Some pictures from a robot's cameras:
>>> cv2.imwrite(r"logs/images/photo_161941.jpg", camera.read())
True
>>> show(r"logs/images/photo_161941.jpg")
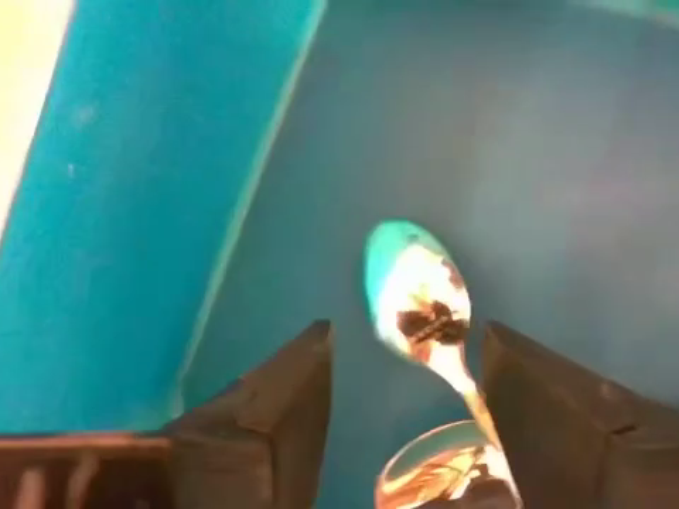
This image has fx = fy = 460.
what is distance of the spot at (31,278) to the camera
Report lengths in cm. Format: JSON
{"result_cm": 9.5}
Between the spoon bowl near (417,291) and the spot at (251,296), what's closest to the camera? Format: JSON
{"result": "spoon bowl near (417,291)"}
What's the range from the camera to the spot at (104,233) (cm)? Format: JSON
{"result_cm": 10.6}
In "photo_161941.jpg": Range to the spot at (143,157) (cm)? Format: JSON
{"result_cm": 10.8}
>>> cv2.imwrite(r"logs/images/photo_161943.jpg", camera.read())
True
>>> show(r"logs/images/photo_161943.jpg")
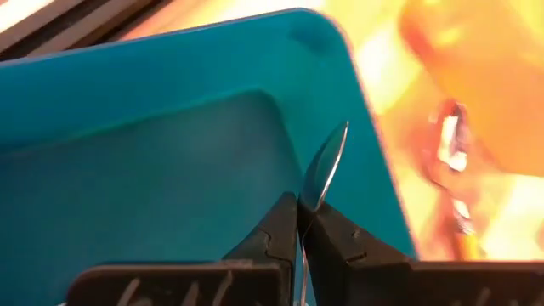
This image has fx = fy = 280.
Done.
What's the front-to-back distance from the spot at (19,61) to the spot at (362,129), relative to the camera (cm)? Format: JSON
{"result_cm": 3.4}
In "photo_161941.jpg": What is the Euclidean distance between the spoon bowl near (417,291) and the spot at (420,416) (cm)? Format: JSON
{"result_cm": 3.6}
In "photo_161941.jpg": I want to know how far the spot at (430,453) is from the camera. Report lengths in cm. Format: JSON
{"result_cm": 12.3}
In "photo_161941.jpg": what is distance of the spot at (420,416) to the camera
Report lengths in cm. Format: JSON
{"result_cm": 12.5}
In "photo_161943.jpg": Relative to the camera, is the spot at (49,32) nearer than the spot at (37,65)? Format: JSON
{"result": false}
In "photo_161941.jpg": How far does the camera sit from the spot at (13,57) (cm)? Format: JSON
{"result_cm": 17.9}
